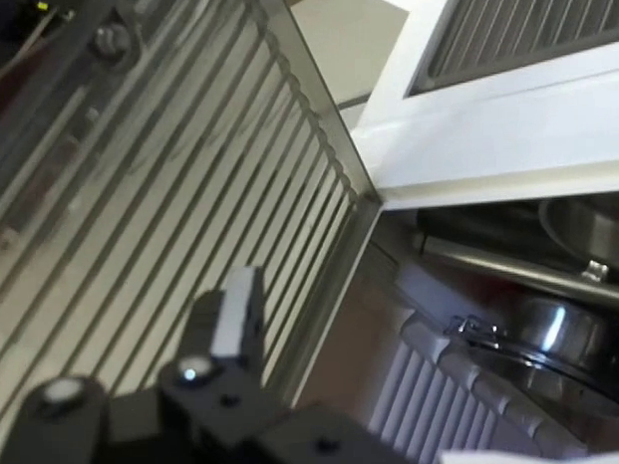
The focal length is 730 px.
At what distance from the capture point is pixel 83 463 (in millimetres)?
95

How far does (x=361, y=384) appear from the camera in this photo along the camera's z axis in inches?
15.99

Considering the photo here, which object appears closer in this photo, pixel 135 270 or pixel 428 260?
pixel 135 270

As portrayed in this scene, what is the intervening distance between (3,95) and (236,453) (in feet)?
0.447

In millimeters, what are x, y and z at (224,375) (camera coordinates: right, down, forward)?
(-13, 22, 115)

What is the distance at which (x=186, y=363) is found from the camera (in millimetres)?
117

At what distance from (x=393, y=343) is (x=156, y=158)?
0.233 meters

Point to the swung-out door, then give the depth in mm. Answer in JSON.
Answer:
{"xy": [115, 230], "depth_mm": 226}

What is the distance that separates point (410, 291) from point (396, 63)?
136 mm

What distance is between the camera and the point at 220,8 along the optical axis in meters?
0.242

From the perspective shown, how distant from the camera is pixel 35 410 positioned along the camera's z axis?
10.5 centimetres

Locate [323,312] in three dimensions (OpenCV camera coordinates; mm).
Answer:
(7, 38, 351)

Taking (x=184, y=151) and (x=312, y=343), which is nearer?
(x=184, y=151)

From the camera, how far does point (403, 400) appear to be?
1.414ft

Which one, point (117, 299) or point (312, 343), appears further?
point (312, 343)

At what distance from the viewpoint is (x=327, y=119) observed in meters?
0.318

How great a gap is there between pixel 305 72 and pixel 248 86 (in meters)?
0.036

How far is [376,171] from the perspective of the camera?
1.261 feet
